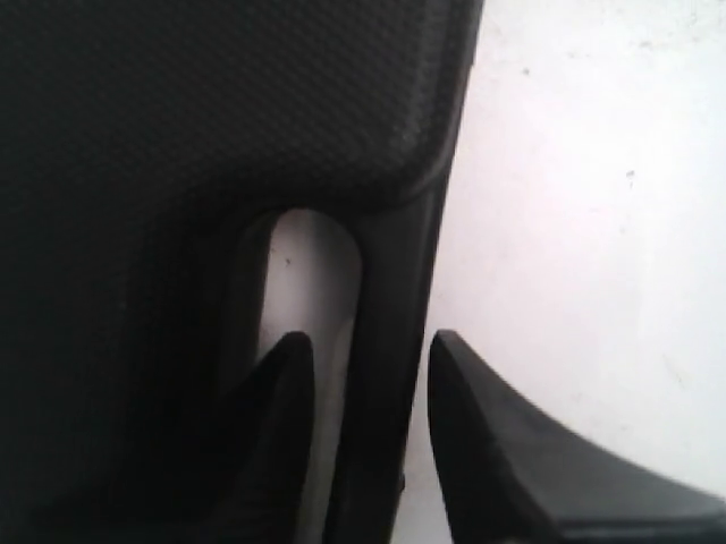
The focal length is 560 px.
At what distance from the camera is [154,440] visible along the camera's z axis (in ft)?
0.306

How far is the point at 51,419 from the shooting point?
9.2 centimetres

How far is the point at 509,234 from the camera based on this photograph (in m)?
0.139

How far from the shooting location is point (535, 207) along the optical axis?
13.8 centimetres

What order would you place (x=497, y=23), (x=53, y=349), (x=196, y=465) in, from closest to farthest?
(x=196, y=465) < (x=53, y=349) < (x=497, y=23)

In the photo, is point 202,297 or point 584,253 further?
point 584,253

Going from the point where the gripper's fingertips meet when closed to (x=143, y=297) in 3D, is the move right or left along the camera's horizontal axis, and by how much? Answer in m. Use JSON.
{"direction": "left", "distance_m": 0.036}

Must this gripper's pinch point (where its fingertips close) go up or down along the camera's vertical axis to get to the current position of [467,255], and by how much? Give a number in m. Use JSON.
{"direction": "up", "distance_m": 0.032}

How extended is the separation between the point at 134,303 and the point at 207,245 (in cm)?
1.4

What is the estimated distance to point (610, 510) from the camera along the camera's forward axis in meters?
0.054

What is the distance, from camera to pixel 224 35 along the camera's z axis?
3.23 inches

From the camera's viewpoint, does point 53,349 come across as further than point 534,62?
No

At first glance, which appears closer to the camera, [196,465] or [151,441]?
[196,465]

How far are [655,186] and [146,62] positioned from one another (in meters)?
0.115

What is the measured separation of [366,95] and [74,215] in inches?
1.91

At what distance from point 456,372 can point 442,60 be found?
0.166ft

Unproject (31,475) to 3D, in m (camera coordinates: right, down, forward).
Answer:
(-0.055, 0.038, 0.093)

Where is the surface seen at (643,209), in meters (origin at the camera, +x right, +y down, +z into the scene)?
(0.068, -0.009, 0.136)

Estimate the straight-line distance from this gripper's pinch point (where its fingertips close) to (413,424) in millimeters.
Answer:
33

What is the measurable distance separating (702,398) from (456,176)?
0.273 feet

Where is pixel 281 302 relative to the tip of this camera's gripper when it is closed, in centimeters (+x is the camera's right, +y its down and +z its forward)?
(-2.2, -2.0, 2.6)

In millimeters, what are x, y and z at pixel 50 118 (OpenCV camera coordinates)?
(-47, -20, 85)

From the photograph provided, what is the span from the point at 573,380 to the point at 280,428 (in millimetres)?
89

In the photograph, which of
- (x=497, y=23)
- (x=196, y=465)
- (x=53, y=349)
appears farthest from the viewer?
(x=497, y=23)

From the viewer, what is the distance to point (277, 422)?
0.082 metres

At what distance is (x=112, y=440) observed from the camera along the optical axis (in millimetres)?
92

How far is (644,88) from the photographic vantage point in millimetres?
132
